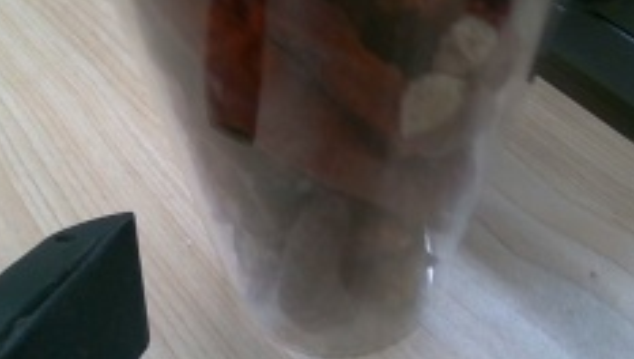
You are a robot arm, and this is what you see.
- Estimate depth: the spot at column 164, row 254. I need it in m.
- 0.17 meters.
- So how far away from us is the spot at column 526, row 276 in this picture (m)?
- 0.17 meters.
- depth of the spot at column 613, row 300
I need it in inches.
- 6 inches.
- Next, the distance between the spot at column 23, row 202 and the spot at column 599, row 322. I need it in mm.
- 174 millimeters.
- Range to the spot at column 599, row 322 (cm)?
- 16 centimeters.
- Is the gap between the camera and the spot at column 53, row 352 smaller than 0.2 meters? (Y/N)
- Y.
